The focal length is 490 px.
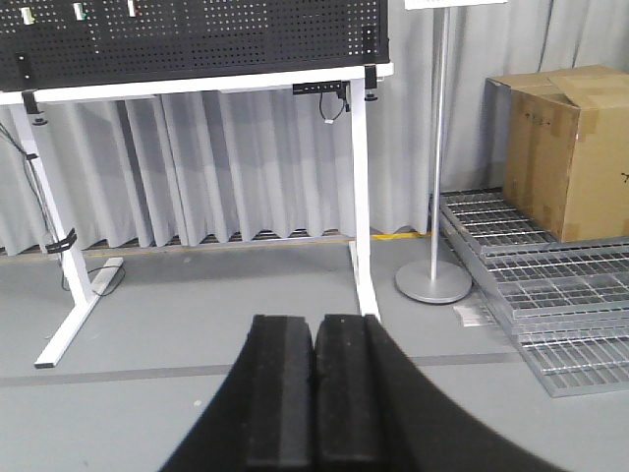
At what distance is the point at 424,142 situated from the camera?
2008mm

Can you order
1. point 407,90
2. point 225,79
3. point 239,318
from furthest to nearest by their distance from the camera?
point 407,90
point 239,318
point 225,79

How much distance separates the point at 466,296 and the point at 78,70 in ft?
4.578

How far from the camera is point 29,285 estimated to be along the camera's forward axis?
202.3cm

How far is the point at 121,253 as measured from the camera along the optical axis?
2206mm

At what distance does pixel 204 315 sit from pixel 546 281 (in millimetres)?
1145

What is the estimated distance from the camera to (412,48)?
187.8 cm

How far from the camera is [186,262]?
2112 millimetres

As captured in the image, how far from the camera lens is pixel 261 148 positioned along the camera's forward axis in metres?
2.045

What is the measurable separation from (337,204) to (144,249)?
2.902ft

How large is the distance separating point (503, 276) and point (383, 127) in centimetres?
77.0

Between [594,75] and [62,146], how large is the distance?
81.65 inches

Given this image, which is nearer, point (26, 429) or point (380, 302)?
point (26, 429)

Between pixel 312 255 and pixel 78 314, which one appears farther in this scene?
pixel 312 255

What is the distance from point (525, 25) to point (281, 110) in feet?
3.382

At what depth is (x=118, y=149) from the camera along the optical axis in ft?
6.589

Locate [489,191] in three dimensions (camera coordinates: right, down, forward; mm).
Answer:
(801, -138, 2209)

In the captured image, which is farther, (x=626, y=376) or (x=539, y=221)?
(x=539, y=221)

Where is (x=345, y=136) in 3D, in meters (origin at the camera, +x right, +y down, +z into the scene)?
(0.137, -0.353, 2.007)

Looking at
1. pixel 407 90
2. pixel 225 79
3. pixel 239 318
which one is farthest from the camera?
pixel 407 90

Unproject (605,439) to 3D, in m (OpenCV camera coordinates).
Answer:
(0.694, 0.513, 1.161)

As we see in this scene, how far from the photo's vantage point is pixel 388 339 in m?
0.108

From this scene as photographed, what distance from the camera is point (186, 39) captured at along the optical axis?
122.2 centimetres
